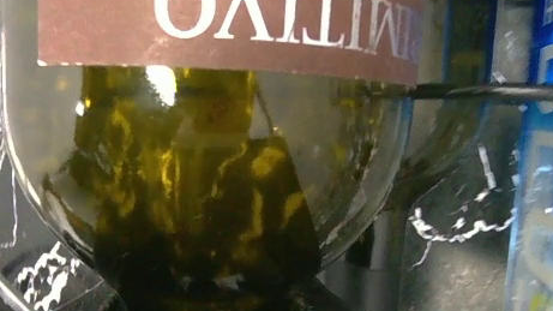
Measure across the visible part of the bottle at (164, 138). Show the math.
Actual span ≈ 6.4 cm
Edge pixels: (6, 138), (404, 138)
Apparent span = 404 - 6 = 398 px
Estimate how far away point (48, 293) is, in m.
0.363
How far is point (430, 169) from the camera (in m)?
0.166
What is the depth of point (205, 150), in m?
0.069
